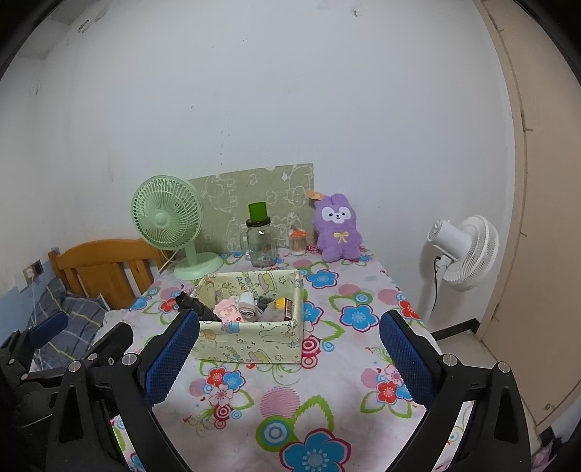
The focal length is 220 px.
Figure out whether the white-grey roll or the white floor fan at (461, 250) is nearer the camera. The white-grey roll.
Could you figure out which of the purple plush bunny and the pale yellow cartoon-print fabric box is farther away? The purple plush bunny.
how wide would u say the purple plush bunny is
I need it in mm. Roughly 128 millimeters.
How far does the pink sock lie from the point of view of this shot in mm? Roughly 382 millimeters.
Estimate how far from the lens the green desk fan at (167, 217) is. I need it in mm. Roughly 513 millimeters.
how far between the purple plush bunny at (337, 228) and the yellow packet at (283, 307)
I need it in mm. Roughly 361 millimeters.
